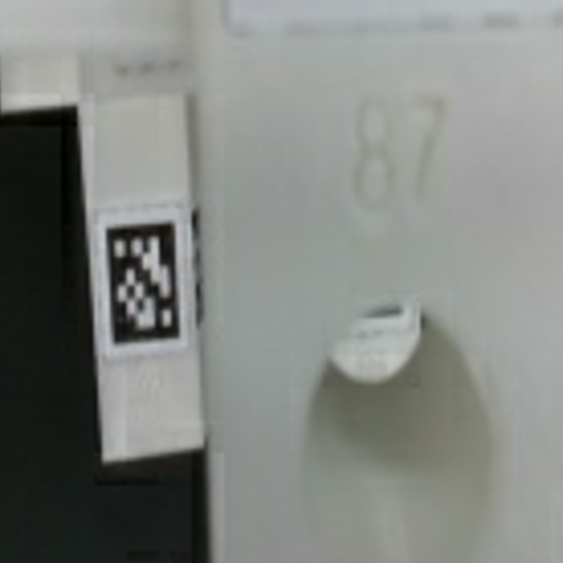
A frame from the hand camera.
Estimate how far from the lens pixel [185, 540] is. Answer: Its depth is about 23.5 cm.
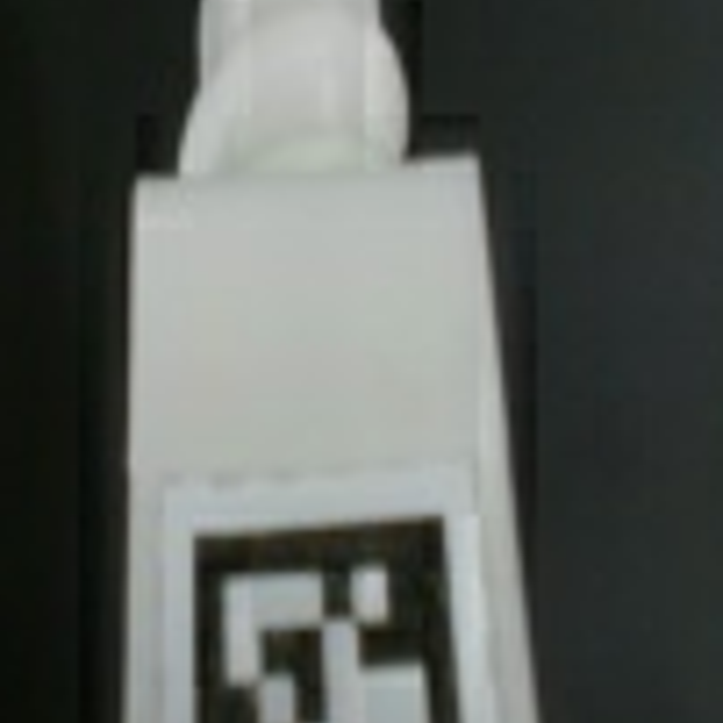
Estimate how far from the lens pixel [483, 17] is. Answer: Its depth is about 20.2 cm.
